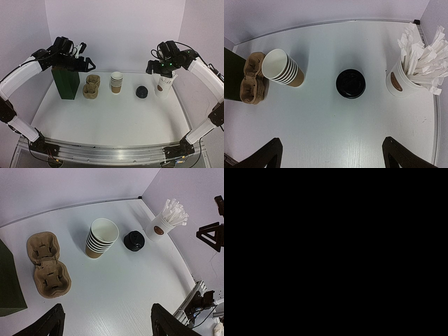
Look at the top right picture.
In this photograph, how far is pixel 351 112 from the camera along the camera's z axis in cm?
38.3

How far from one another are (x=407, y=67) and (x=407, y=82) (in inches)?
1.29

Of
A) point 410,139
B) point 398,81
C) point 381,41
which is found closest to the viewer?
point 398,81

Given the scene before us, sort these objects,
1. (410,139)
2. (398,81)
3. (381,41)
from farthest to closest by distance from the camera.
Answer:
1. (381,41)
2. (410,139)
3. (398,81)

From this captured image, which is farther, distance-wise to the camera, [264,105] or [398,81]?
[264,105]

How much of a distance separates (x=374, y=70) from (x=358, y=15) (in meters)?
0.268

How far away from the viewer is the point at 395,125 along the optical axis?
1.133ft

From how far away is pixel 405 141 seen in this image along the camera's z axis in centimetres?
32.4

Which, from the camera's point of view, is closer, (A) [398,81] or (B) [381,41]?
(A) [398,81]

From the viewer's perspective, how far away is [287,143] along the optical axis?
15.22 inches

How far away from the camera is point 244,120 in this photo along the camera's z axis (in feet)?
1.458

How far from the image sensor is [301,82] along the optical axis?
0.427 metres

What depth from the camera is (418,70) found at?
196mm

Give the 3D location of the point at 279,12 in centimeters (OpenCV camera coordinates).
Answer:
(-25.5, -32.7, 44.3)

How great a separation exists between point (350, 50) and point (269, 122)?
1.399 ft

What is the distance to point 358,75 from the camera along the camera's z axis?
362mm

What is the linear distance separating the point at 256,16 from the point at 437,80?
0.705 m

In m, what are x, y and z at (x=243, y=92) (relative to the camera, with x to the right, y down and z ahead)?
(-0.382, 0.037, 0.399)

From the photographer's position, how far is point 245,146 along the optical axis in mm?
410

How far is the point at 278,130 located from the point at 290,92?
159 millimetres

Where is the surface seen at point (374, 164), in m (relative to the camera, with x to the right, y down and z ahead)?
(0.126, 0.261, 0.323)

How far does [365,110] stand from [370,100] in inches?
1.42

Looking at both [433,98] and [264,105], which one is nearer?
[433,98]
